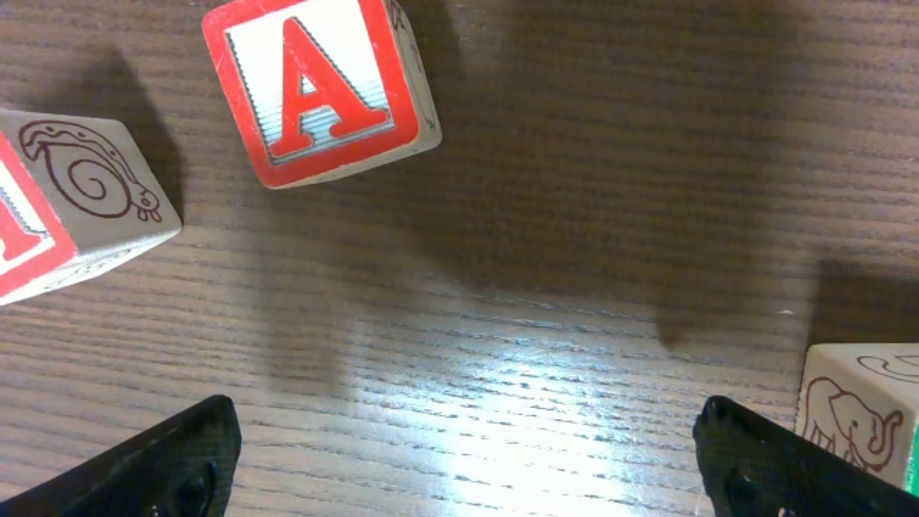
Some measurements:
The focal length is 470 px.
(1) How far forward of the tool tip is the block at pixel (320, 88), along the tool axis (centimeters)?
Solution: About 1.0 centimeters along the axis.
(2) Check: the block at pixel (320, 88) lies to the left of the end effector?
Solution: yep
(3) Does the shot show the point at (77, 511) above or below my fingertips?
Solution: The point at (77, 511) appears below the fingertips in the shot.
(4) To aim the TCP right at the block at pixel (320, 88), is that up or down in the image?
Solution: Go up.
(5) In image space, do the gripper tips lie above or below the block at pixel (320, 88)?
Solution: In the camera image, the gripper tips are below the block at pixel (320, 88).
